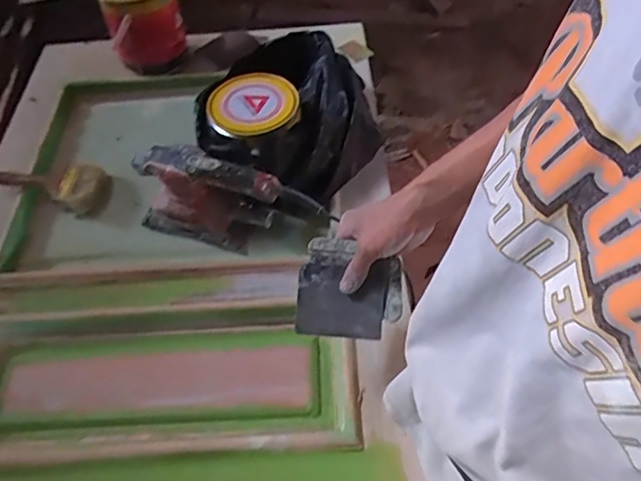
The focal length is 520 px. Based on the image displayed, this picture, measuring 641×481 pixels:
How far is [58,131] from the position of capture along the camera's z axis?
1058 millimetres

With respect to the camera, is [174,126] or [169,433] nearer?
[169,433]

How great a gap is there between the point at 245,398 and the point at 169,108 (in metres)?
0.662

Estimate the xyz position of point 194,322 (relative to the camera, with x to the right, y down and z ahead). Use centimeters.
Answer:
(-19.1, 12.4, 78.8)

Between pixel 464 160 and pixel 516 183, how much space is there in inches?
11.18

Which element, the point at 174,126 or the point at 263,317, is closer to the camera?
the point at 263,317

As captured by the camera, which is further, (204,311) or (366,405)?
(204,311)

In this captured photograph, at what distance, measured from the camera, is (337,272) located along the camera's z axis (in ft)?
2.111

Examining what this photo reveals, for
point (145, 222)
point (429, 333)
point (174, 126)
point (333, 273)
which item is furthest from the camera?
point (174, 126)

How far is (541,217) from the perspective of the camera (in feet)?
0.955

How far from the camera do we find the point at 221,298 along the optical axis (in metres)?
0.804

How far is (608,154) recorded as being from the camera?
0.791ft

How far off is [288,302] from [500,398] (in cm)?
45.3

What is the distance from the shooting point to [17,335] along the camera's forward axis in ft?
2.570

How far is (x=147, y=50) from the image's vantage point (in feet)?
3.554

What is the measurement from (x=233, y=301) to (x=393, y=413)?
1.051ft

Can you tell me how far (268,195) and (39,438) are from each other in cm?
45.4

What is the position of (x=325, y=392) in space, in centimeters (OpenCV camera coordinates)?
(0.6, 20.9, 71.7)

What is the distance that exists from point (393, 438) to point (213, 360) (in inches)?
10.94

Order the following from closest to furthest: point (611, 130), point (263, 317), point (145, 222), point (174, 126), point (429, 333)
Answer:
point (611, 130) < point (429, 333) < point (263, 317) < point (145, 222) < point (174, 126)

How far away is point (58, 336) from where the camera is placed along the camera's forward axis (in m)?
0.786

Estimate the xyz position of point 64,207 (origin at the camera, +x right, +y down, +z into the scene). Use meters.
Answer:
(-0.454, -0.059, 0.923)

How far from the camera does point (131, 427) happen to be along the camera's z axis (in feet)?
2.331
